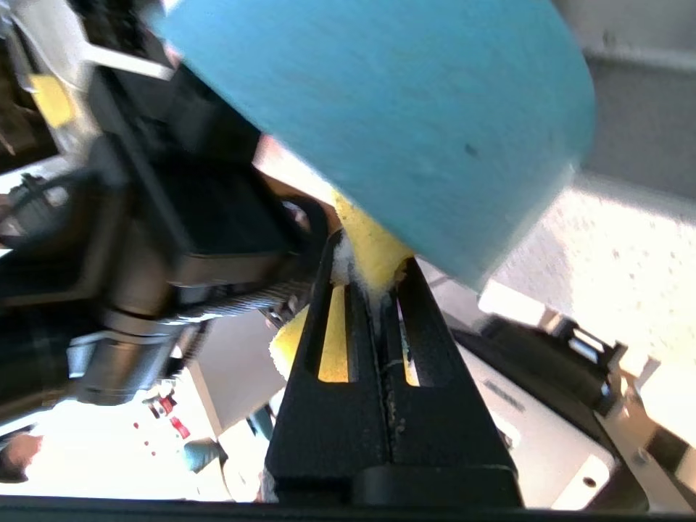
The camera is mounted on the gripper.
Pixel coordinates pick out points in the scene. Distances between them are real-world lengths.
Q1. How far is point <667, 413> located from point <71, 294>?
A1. 1224 millimetres.

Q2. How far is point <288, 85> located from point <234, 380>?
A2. 1651 millimetres.

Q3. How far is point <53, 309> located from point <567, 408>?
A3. 431 millimetres.

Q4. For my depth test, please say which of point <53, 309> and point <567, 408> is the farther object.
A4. Point <567, 408>.

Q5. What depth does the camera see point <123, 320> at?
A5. 177 millimetres.

